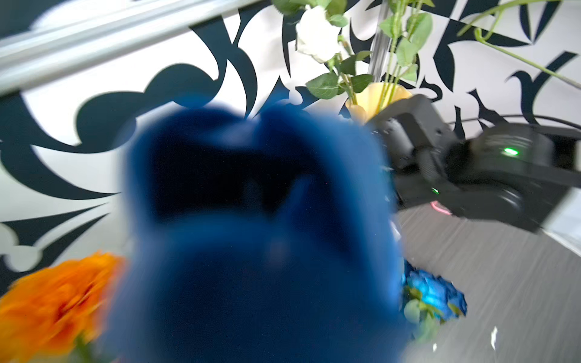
> camera to point (494, 197) distance pls
Use cm. A rough figure will do. Spell it out.
seventeen centimetres
> What's the as-the-crow-flies distance from point (174, 99) to point (371, 75)? Use cm. A rough figure will do. Spell it out.
thirty-three centimetres
> Estimate depth: point (422, 287). Use cm. A rough figure will do. Spell it out.
thirty-five centimetres
> hey which is further back, point (69, 112) or point (174, 99)
point (174, 99)
> Of point (371, 75) and point (303, 73), which sits deeper in the scene?
point (303, 73)
> Point (493, 318) is how far from the camera? Use cm. A rough figure will do. Spell it out.
thirty-eight centimetres
> If you measured straight from point (494, 197) to point (303, 73) with a ruler, what would you get? Use cm. A rough figure will do. Spell it out.
forty-five centimetres
